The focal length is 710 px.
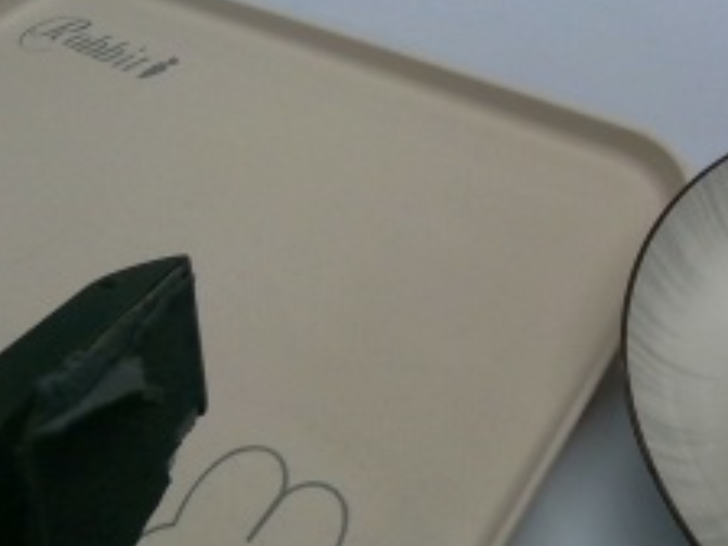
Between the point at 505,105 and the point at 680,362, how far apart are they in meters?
0.129

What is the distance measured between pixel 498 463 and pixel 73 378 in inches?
5.88

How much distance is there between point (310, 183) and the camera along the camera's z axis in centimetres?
27.8

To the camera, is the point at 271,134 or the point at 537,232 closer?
the point at 537,232

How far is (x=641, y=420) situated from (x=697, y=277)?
60 mm

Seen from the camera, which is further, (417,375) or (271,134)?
(271,134)

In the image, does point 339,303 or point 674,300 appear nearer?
point 674,300

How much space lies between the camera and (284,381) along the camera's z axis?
0.229 m

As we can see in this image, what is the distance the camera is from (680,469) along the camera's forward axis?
0.167 metres

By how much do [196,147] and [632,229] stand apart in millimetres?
180

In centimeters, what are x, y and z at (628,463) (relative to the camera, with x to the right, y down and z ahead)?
(7.5, 5.4, 19.3)

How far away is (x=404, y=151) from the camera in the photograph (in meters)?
0.279

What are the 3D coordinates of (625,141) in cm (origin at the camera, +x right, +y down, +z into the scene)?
(9.6, -4.8, 24.8)

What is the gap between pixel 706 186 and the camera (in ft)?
0.666

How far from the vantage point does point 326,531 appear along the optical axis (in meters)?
0.198

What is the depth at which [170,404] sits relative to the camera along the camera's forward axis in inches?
3.35

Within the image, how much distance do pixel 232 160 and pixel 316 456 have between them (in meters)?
0.136

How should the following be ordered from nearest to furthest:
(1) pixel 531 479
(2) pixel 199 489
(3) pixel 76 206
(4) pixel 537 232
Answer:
(1) pixel 531 479 → (2) pixel 199 489 → (4) pixel 537 232 → (3) pixel 76 206

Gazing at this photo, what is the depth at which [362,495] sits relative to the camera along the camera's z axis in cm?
20.1

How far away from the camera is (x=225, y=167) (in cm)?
29.4

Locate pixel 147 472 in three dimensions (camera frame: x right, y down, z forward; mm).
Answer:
(-23, 22, 81)

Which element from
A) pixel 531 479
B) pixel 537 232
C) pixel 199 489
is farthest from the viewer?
pixel 537 232
